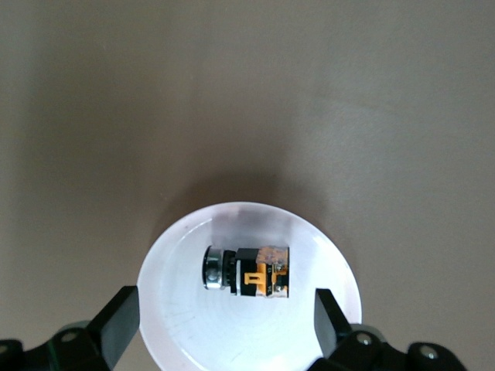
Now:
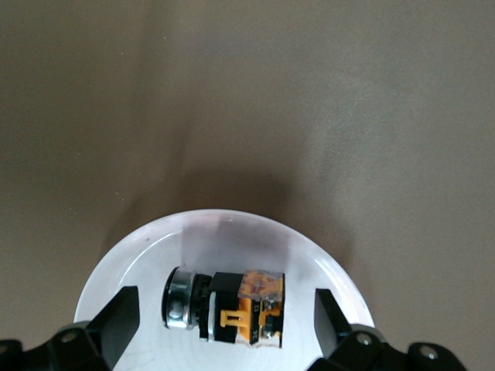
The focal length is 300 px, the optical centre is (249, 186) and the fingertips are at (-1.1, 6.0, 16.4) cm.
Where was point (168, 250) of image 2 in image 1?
[202, 234]
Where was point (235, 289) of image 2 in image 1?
[254, 258]
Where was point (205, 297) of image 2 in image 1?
[233, 264]
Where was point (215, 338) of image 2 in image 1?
[241, 293]
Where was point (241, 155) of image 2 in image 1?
[253, 161]
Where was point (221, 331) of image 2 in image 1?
[245, 287]
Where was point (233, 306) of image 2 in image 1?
[253, 269]
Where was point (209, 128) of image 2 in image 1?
[227, 143]
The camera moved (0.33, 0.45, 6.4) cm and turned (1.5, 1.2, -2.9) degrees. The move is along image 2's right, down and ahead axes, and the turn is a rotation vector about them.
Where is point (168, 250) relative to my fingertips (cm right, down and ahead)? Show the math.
Same point in image 1: (202, 234)
Lens distortion: small
Without the rotation = (202, 234) rotated by (-1.5, -1.2, 2.9) degrees = (193, 240)
Parallax in x = 193 - 168 = 25 px
Pixels from centre = 193 - 249 = -56 px
Depth = (focal length × move right - pixels from centre × move ahead) / parallax = (300 × 0.33 - (-56) × 6.4) / 25 = (99 - (-358.4)) / 25 = 457.4 / 25 = 18.3 cm
Right of the camera = (x - centre x) × depth / focal length = (168 - 249) × 18.3 / 300 = -4.9 cm
Down from the camera = (y - centre y) × depth / focal length = (250 - 186) × 18.3 / 300 = 3.9 cm
Offset = (right, down, depth) - fingertips = (-4.9, 3.9, 18.3) - (-1.1, 6.0, 16.4) = (-3.8, -2.1, 1.9) cm
Between the fingers? no
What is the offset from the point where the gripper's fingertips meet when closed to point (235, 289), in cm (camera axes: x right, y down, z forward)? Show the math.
Same point in image 1: (254, 258)
Lens distortion: small
Without the rotation = (254, 258) rotated by (-1.5, -1.2, 2.9) degrees = (244, 266)
Parallax in y = 266 - 289 = -23 px
Pixels from centre = 266 - 186 = 80 px
Depth = (focal length × move down - pixels from centre × move ahead) / parallax = (300 × 0.45 - 80 × 6.4) / (-23) = (135 - 512) / (-23) = -377 / (-23) = 16.4 cm
Right of the camera = (x - centre x) × depth / focal length = (235 - 249) × 16.4 / 300 = -0.8 cm
Down from the camera = (y - centre y) × depth / focal length = (289 - 186) × 16.4 / 300 = 5.6 cm
Offset = (right, down, depth) - fingertips = (-0.8, 5.6, 16.4) - (-1.1, 6.0, 16.4) = (0.3, -0.4, 0.0) cm
Between the fingers? yes
